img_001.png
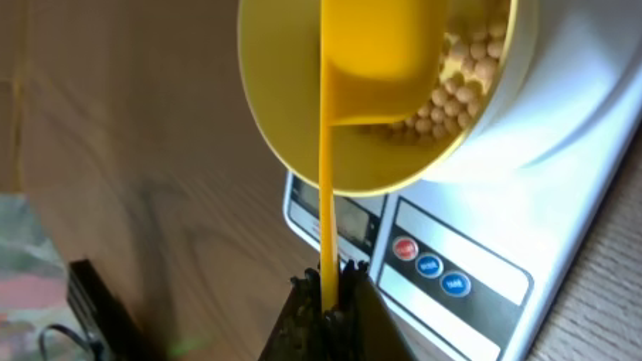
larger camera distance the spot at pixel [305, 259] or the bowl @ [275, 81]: The spot at pixel [305, 259]
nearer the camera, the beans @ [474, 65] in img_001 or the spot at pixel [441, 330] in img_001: The beans @ [474, 65] in img_001
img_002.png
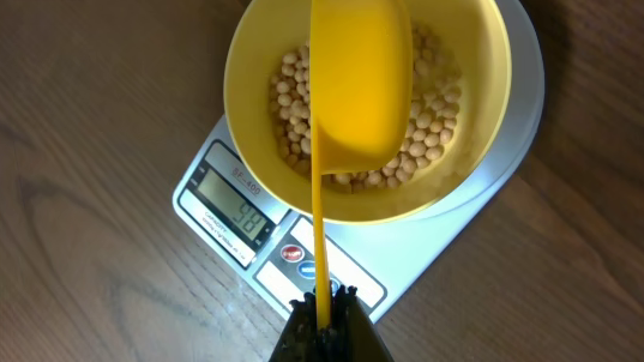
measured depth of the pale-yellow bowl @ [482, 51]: 0.16 m
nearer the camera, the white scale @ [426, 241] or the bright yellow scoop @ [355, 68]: The bright yellow scoop
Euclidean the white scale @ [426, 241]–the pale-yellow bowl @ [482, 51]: 0.10 m
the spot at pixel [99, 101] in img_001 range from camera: 0.53 m
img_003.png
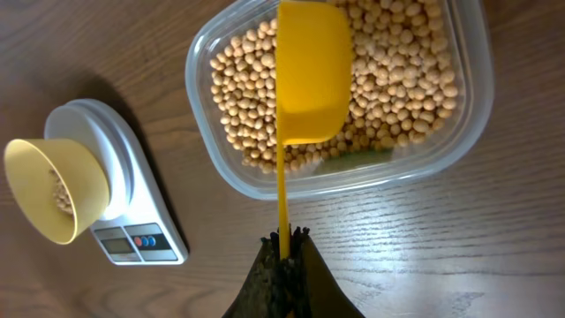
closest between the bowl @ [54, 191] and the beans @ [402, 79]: The beans
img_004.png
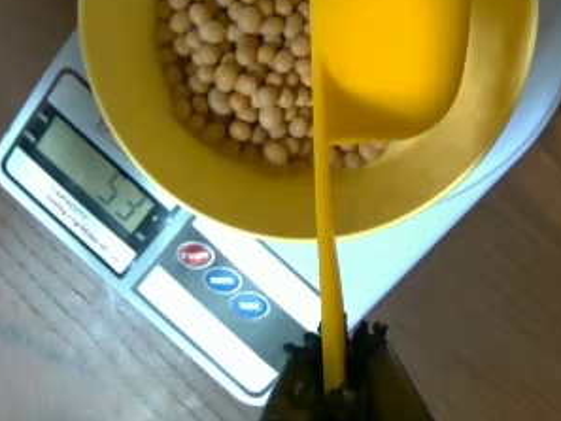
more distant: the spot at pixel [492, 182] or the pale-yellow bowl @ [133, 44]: The spot at pixel [492, 182]
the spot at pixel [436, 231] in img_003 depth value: 0.22 m
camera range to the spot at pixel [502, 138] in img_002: 0.19 m
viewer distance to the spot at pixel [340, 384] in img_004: 0.08 m
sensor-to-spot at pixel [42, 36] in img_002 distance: 0.31 m
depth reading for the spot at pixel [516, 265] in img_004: 0.24 m
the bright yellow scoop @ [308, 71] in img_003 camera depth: 0.11 m
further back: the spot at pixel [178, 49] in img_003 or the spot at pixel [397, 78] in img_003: The spot at pixel [178, 49] in img_003
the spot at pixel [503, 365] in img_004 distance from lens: 0.25 m
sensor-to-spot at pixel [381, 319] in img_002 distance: 0.24 m
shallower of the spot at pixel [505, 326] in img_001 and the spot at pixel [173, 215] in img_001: The spot at pixel [505, 326] in img_001
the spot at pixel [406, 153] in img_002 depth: 0.19 m
